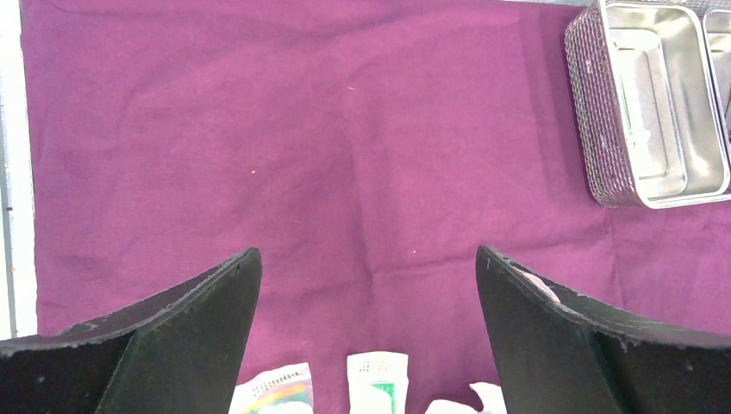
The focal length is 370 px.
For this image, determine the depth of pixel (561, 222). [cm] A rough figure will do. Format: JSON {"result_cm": 44}
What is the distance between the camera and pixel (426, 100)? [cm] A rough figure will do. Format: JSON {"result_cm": 41}
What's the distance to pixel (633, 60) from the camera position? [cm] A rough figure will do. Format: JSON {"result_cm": 48}
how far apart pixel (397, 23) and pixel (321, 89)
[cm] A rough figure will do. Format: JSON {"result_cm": 12}
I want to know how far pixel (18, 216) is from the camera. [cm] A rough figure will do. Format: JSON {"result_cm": 33}
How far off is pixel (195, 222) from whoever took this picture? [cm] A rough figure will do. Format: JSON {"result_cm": 33}
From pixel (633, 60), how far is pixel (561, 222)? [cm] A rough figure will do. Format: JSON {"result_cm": 25}
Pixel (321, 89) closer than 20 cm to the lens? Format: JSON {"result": false}
